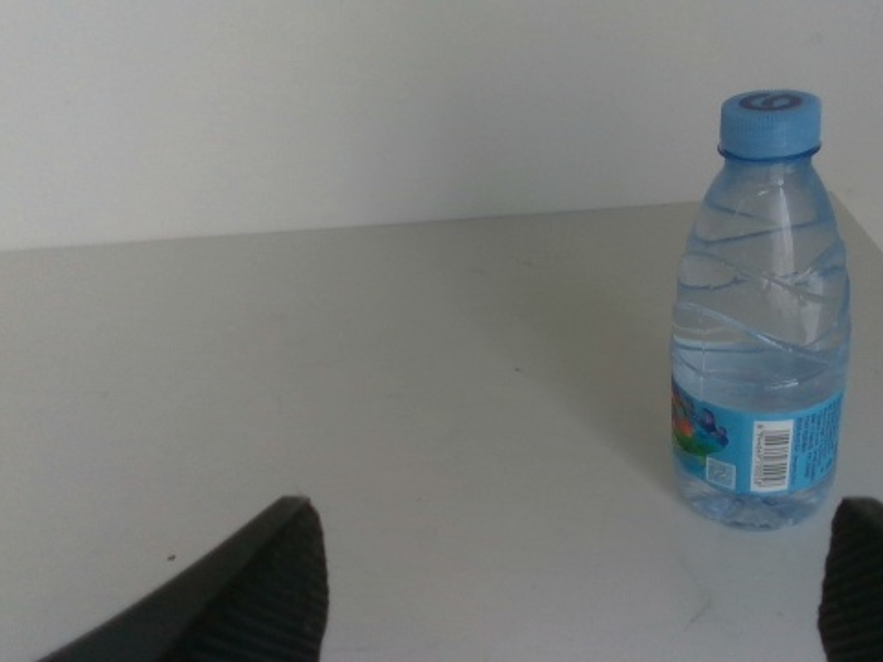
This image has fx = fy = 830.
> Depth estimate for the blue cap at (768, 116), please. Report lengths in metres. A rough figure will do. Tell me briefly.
Looking through the camera, the blue cap at (768, 116) is about 0.26 m away.
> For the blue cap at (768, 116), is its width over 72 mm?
no
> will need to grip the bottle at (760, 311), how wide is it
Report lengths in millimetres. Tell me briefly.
The true width of the bottle at (760, 311) is 62 mm.
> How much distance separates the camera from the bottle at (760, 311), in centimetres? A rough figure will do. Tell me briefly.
The estimated depth of the bottle at (760, 311) from the camera is 29 cm.
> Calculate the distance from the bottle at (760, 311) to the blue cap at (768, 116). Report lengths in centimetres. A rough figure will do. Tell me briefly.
The bottle at (760, 311) and the blue cap at (768, 116) are 7 cm apart.
